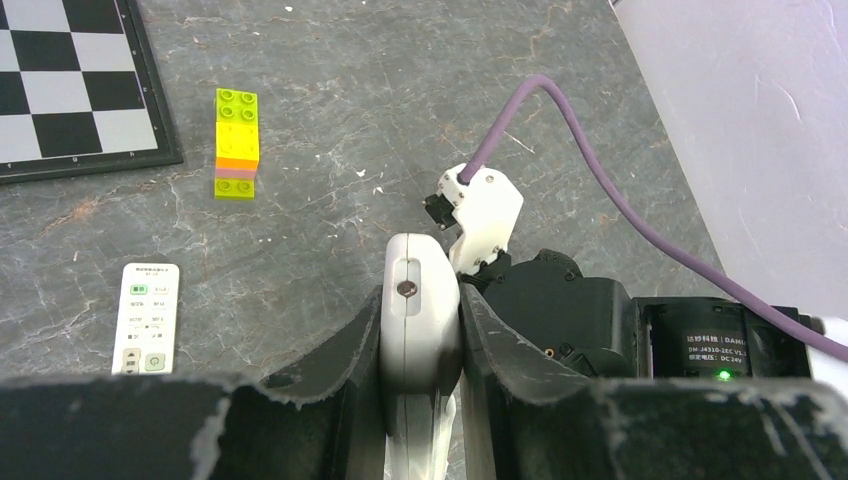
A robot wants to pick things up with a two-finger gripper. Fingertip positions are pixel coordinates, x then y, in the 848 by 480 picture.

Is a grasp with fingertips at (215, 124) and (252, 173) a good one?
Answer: No

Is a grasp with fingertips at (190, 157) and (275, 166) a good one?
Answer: Yes

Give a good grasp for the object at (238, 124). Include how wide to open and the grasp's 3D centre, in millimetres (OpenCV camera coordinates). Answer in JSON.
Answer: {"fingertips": [[199, 146], [266, 152]], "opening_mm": 53, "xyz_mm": [-169, -79, 370]}

